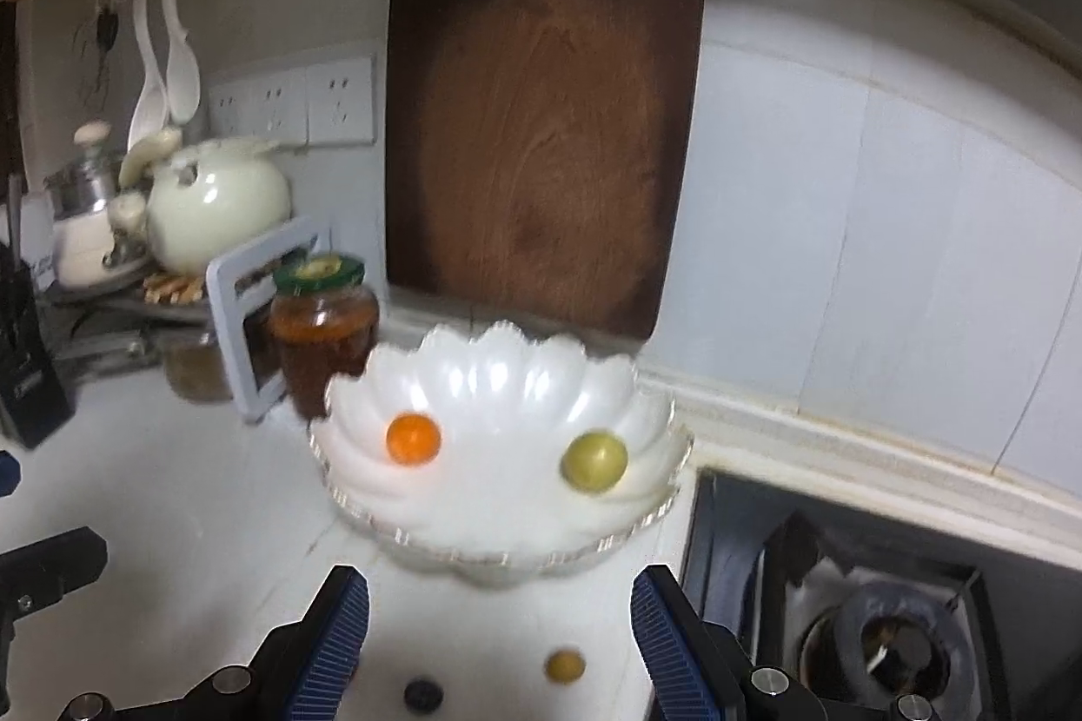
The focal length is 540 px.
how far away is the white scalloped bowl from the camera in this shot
40.5 cm
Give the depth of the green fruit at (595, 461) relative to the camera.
39.5 cm
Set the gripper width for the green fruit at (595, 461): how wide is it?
4.5 cm
